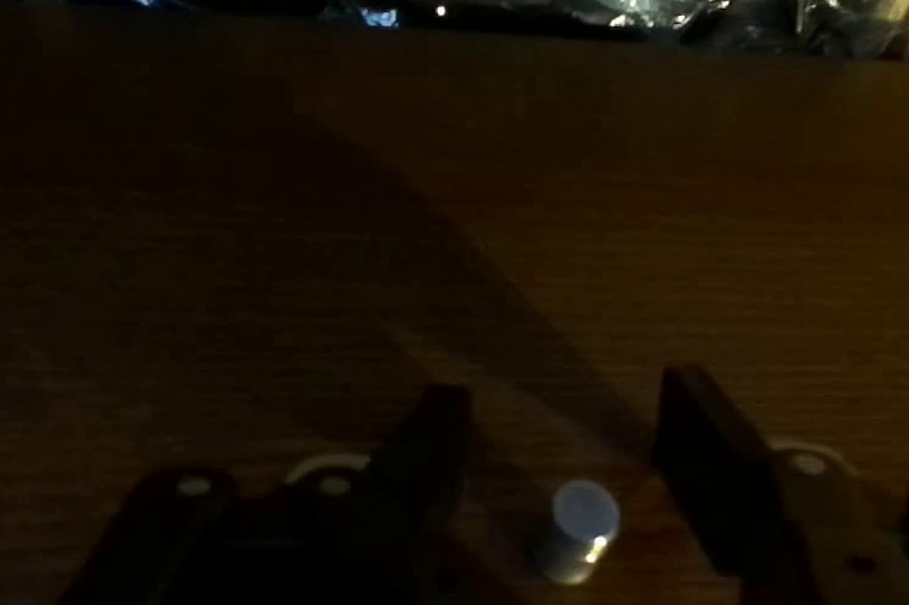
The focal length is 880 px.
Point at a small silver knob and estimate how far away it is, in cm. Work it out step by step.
Position in the image: (581, 517)
Edges: (550, 523), (610, 546)
Size in pixels = sqrt((610 - 550)**2 + (546 - 523)**2) = 64 px
Physical size ~ 1.1 cm
Distance from the camera = focal length * physical size / size in pixels = 880 * 1.1 / 64 = 15.1 cm
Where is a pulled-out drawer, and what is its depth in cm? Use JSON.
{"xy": [455, 172], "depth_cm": 22.2}
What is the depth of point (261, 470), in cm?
16.3
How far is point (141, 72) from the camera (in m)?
0.24
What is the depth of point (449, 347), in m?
0.19
